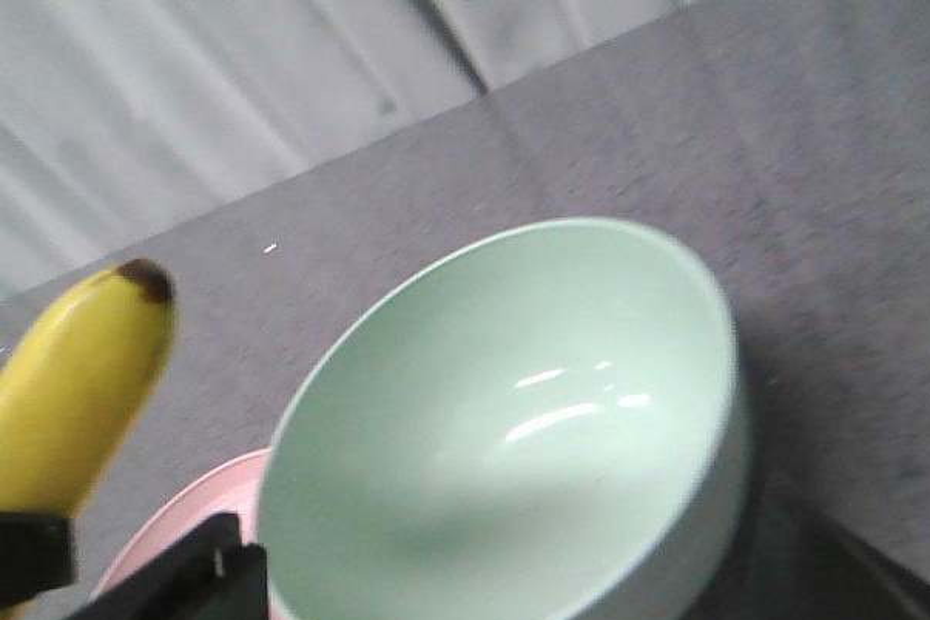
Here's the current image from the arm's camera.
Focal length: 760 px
From the fingertips, the distance to the banana comes to 0.151m.
Along where the gripper points, the separation between its tips and the bowl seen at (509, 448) is 0.230m.
